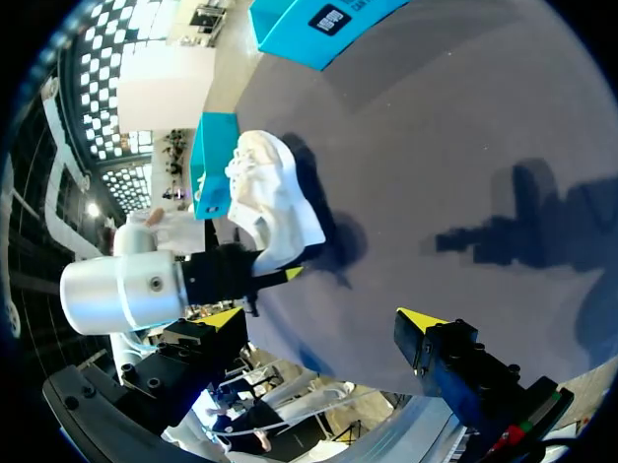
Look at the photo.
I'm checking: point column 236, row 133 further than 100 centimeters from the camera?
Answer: no
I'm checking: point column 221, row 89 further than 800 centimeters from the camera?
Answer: no
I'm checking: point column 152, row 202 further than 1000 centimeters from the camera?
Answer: no
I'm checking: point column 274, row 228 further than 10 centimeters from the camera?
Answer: yes
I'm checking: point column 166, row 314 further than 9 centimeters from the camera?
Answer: yes
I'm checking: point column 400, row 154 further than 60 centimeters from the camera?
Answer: no
